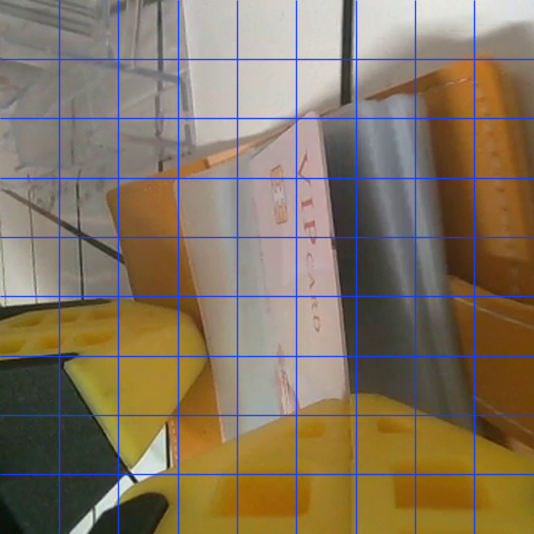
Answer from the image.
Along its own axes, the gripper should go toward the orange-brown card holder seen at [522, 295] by 27 millimetres to the right and 18 millimetres up.
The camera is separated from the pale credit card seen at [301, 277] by 102 millimetres.
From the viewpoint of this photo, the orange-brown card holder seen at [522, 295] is 94 millimetres away.
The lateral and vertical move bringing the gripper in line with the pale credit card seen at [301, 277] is 8 millimetres to the left and 16 millimetres up.
